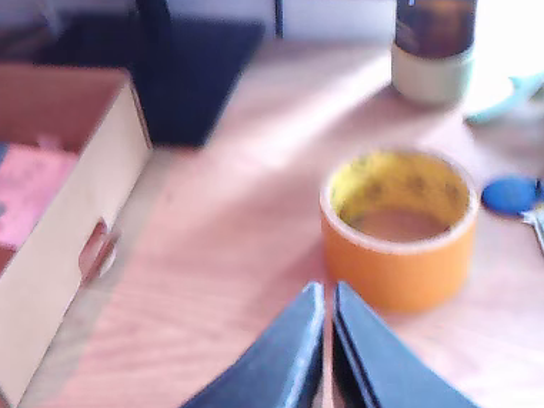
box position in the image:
[33, 293]
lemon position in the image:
Lemon not visible.
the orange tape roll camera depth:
41.1 centimeters.
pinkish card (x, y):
[12, 194]
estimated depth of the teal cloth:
Can't see any teal cloth.
